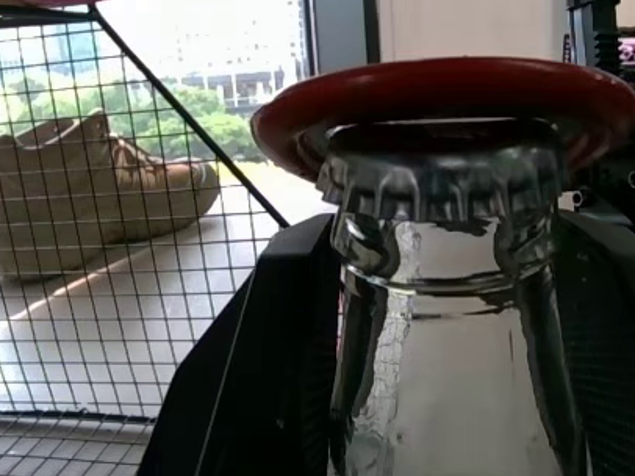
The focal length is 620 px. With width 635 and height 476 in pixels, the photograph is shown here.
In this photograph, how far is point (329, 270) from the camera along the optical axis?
0.290 feet

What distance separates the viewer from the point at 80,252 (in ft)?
1.907

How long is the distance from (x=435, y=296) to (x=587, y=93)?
0.030 meters

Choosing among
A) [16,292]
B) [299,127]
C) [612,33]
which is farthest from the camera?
[16,292]

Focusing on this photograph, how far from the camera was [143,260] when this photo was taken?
0.557 m

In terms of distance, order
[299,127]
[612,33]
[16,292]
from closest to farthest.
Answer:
[299,127] < [612,33] < [16,292]

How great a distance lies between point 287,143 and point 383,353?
2.9 cm

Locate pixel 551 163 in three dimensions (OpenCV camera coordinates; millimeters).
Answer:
(27, -9, 68)

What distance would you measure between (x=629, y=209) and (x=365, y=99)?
0.365 ft

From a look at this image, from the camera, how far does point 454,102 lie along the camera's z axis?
6.5 centimetres

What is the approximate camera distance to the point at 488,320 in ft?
0.246

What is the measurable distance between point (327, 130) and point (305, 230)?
22 mm

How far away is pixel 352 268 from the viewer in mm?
80

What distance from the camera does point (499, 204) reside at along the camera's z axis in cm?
6.8

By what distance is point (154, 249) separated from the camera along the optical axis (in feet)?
1.895

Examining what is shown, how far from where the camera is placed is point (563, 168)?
2.80 inches

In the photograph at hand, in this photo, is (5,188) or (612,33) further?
(5,188)

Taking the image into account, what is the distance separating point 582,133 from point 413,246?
0.96 inches

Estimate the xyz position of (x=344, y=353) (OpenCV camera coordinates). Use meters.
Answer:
(0.004, 0.015, 0.084)

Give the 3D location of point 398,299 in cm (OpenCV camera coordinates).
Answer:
(1.0, 0.8, 7.7)
